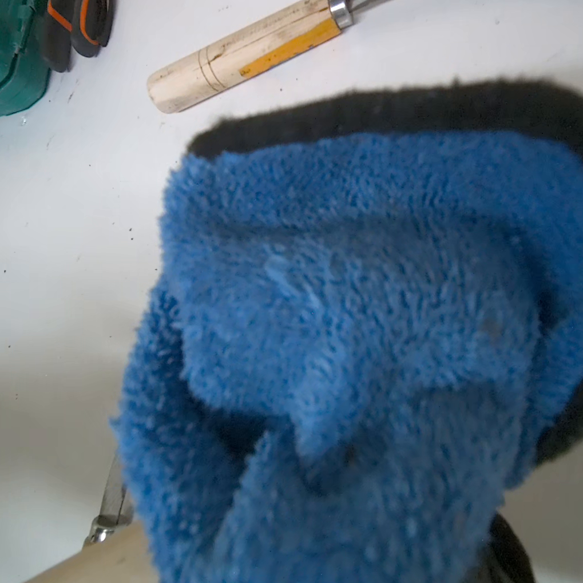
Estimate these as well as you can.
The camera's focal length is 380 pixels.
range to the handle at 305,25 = 9 inches
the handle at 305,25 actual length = 5 inches
